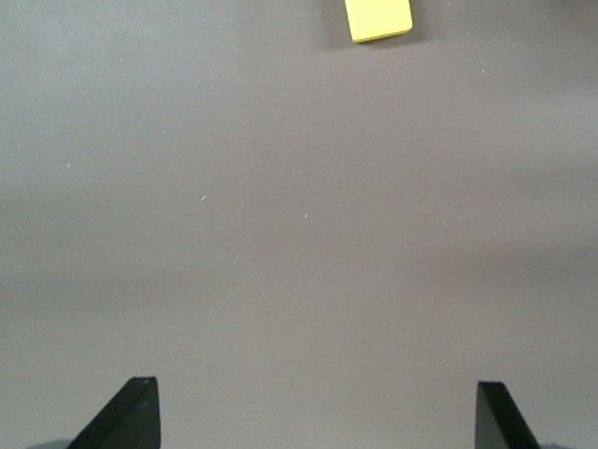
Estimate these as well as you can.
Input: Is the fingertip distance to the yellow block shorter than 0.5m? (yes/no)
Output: Yes.
